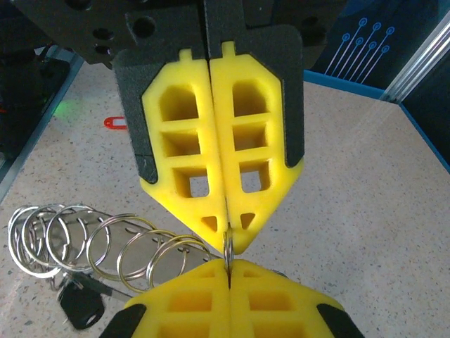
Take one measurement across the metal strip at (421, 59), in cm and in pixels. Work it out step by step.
Actual span ≈ 5.4 cm
Endpoints: (414, 54), (432, 68)
Span in pixels = √((432 − 414)² + (68 − 54)²) = 23 px
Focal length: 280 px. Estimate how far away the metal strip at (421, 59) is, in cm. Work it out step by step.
Depth = focal length × actual span ÷ span in pixels = 280 × 5.4 ÷ 23 = 65.7 cm
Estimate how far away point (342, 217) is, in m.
0.39
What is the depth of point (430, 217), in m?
0.44
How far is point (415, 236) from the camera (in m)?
0.40
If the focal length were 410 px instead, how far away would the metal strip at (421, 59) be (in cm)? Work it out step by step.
Depth = focal length × actual span ÷ span in pixels = 410 × 5.4 ÷ 23 = 96.3 cm
